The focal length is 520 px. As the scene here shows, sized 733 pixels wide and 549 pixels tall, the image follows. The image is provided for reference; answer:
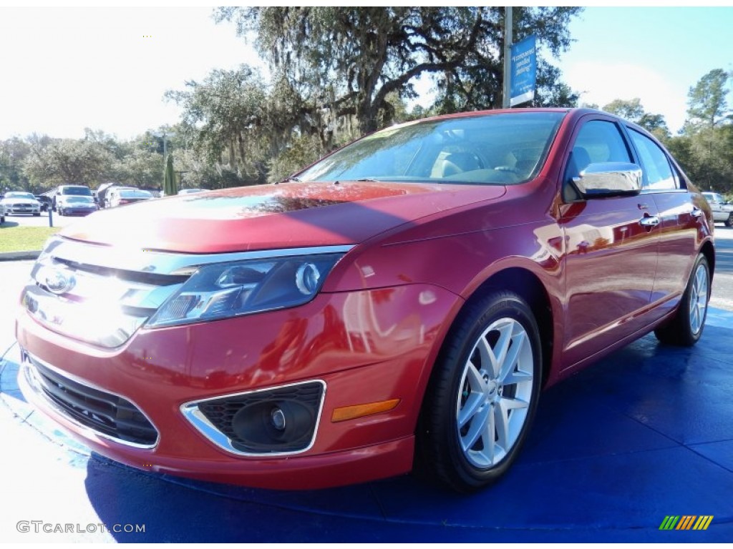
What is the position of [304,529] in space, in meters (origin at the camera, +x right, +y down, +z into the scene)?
(-0.22, 0.90, 1.84)

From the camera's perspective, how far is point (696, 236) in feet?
12.5

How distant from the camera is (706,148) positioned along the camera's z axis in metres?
50.0

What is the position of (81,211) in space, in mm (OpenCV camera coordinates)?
(-15352, -3379, 28188)

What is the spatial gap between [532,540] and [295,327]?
3.63 feet

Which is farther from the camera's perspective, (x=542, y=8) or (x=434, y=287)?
(x=542, y=8)

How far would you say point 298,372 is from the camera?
153cm

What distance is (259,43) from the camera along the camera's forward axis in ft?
52.2

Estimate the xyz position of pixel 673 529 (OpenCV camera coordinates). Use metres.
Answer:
(1.09, 0.90, 1.85)

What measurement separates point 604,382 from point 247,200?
2493 millimetres

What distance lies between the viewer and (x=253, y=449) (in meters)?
1.59

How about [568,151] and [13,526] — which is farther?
[568,151]

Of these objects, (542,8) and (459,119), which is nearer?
(459,119)

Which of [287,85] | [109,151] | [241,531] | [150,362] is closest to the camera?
[150,362]

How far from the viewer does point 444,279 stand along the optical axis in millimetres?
1743

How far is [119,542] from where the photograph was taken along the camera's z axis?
5.83ft

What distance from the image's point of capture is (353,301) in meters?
1.58

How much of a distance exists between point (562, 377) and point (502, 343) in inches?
23.5

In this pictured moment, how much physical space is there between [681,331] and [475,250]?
2.94 m

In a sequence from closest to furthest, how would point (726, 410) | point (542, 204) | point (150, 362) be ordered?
point (150, 362)
point (542, 204)
point (726, 410)

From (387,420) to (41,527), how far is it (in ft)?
4.32

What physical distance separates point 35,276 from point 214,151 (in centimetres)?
1624

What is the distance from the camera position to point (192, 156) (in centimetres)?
1902
